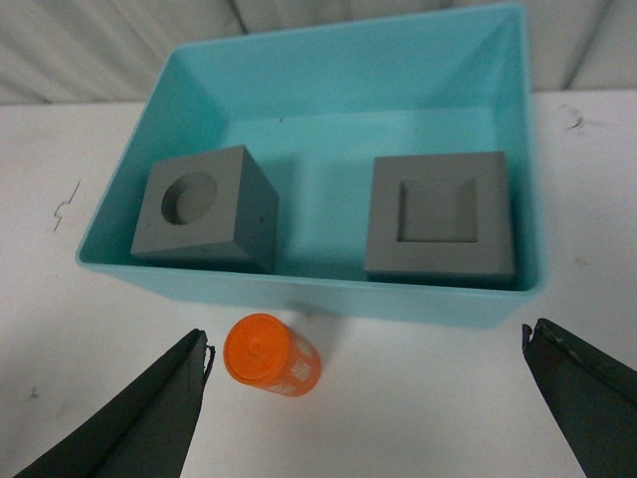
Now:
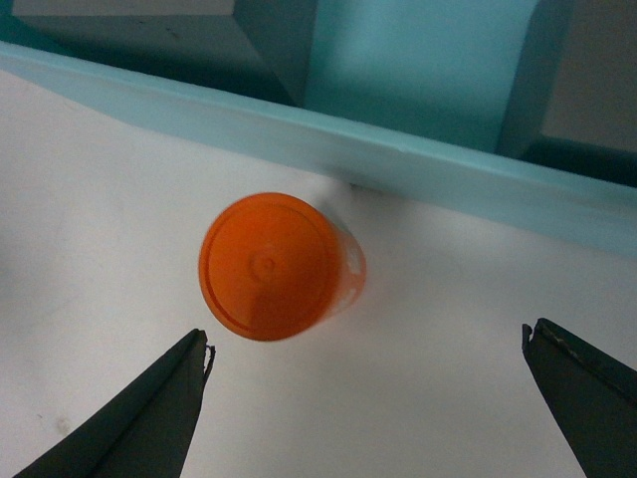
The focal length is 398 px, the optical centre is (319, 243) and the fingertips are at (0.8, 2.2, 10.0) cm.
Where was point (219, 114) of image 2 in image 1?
[228, 282]
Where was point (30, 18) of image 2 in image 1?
[138, 253]
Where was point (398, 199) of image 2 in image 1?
[334, 318]
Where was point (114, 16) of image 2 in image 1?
[179, 247]
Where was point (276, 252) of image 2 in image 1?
[260, 341]
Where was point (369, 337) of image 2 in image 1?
[326, 405]
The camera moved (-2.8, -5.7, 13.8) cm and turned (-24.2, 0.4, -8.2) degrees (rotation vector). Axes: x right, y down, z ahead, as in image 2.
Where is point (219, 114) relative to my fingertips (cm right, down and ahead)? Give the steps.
Same point in image 1: (228, 282)
Lens distortion: small, but the point shifts too little to triangulate reliably
Depth by eye: about 12.1 cm
Right of the camera = (x - centre x) * depth / focal length = (219 - 319) * 12.1 / 398 = -3.0 cm
Down from the camera = (y - centre y) * depth / focal length = (114 - 243) * 12.1 / 398 = -3.9 cm
From the fingertips = (right, down, depth) - fingertips = (-3.0, -3.9, 12.1) - (0.8, 2.2, 10.0) = (-3.8, -6.1, 2.1) cm
Between the fingers? no
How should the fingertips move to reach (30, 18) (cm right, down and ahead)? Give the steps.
Same point in image 1: (138, 253)
Lens distortion: small
Corrected for the turn = (138, 253) rotated by (24.2, -0.4, 8.2) degrees = (130, 46)
Shift in x = 130 - 30 = 100 px
Pixels from centre = 130 - 319 = -189 px
Depth = (focal length * move right - pixels from centre * move ahead) / shift = (398 * (-2.8) - (-189) * 13.8) / 100 = (-1114.4 - (-2608.2)) / 100 = 1493.8 / 100 = 14.9 cm
Right of the camera: about -10.9 cm
Down from the camera: about -8.5 cm
From the fingertips = (right, down, depth) - fingertips = (-10.9, -8.5, 14.9) - (0.8, 2.2, 10.0) = (-11.7, -10.7, 4.9) cm
Between the fingers? no
